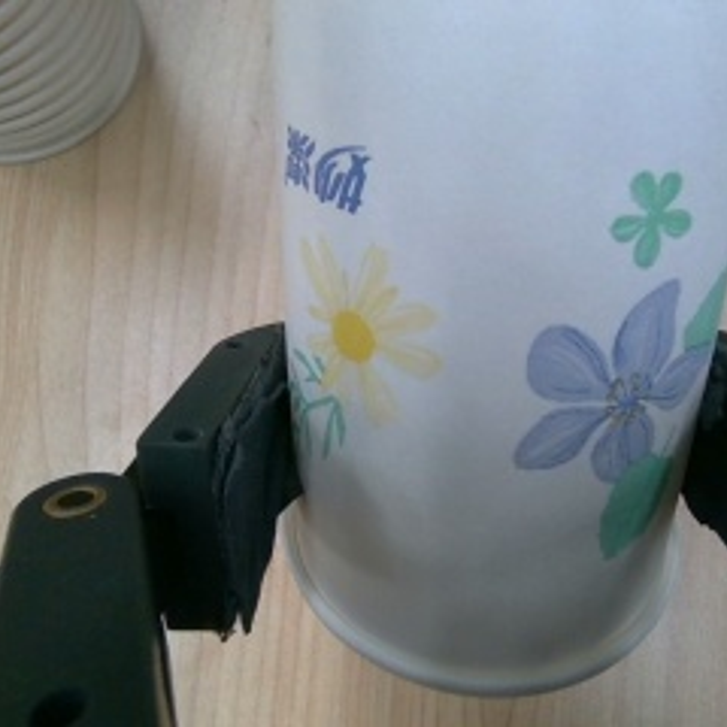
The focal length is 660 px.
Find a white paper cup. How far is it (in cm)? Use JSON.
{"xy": [522, 140], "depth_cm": 5.9}
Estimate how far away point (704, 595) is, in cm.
18.2
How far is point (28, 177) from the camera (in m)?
0.177
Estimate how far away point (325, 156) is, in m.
0.068
